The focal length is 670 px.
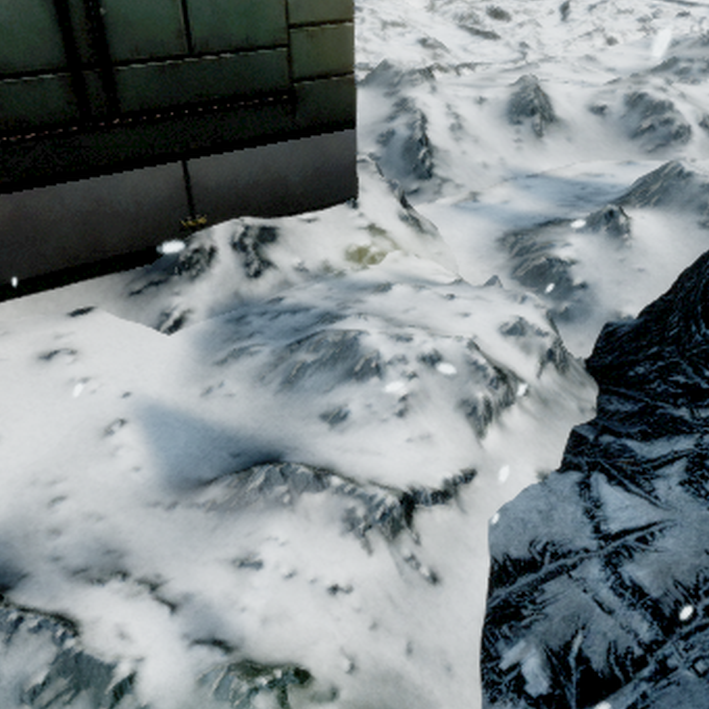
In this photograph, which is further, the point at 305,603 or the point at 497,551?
the point at 497,551

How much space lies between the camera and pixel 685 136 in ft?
30.6

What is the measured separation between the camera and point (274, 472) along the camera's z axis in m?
3.46

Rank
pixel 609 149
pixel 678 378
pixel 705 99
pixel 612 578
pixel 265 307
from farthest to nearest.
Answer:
pixel 705 99, pixel 609 149, pixel 265 307, pixel 678 378, pixel 612 578

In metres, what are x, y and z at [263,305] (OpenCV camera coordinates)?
(-0.78, -0.41, 5.65)

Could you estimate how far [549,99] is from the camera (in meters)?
9.91

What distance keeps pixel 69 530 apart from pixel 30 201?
9.17 feet

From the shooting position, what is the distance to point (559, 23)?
53.7 feet

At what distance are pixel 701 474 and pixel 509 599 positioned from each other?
4.38ft

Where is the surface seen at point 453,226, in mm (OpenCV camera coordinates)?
(1051, -1368, 7210)

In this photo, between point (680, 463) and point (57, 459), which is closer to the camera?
point (680, 463)

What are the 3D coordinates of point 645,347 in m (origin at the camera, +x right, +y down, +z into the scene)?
(2.27, -0.05, 5.29)

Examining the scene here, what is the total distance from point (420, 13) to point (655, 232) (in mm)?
11868

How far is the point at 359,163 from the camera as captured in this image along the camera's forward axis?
7352 millimetres

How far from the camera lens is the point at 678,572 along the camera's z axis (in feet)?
10.8

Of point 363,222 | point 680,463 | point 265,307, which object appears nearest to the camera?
point 680,463

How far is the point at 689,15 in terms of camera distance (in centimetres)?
1752

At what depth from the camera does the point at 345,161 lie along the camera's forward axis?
664 cm

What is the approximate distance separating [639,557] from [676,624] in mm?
365

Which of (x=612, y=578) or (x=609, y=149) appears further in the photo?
(x=609, y=149)

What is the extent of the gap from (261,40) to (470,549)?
4470mm

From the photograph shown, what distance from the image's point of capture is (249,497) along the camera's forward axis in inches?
137

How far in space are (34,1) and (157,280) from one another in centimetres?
221
